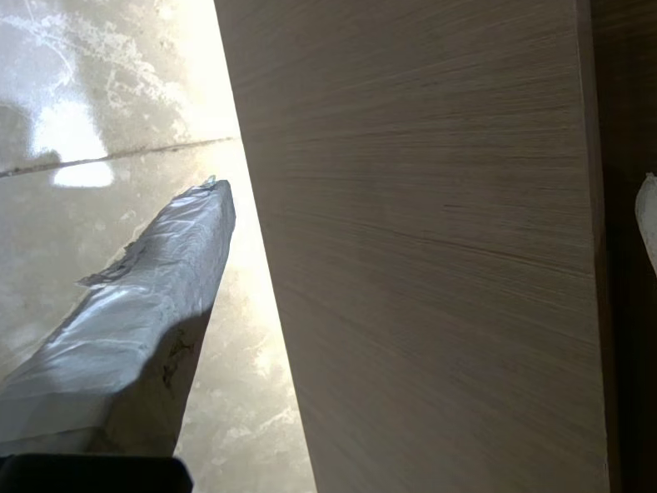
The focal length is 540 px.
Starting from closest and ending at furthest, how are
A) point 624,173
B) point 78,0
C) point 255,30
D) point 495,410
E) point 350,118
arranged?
point 624,173 → point 495,410 → point 350,118 → point 255,30 → point 78,0

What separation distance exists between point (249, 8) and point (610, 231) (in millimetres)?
213

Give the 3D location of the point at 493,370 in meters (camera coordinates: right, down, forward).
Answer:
(0.053, 0.040, 0.170)

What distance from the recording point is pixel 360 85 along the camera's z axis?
19.6 centimetres

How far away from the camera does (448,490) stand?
0.217 meters

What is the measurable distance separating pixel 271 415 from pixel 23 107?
1.297 ft

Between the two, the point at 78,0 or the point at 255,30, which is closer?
the point at 255,30

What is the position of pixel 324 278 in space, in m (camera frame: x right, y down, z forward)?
(-0.001, 0.016, 0.277)

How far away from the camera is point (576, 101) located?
0.398 ft

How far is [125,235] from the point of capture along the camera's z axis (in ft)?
1.791

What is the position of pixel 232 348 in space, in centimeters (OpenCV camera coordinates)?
(-10.1, 11.0, 60.1)

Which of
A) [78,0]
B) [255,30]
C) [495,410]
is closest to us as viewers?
[495,410]

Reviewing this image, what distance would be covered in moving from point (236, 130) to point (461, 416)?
445 millimetres

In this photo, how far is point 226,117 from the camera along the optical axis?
22.40 inches

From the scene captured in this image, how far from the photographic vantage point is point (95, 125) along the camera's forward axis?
0.517 meters

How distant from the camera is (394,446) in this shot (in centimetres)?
25.4

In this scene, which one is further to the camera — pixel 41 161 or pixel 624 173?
pixel 41 161

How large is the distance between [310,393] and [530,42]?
0.279 metres

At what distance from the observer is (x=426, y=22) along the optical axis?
0.155 metres

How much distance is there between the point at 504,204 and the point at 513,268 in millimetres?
19

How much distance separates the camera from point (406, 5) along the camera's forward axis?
16.0 centimetres

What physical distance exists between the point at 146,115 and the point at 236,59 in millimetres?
256

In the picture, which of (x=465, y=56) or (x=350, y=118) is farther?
(x=350, y=118)
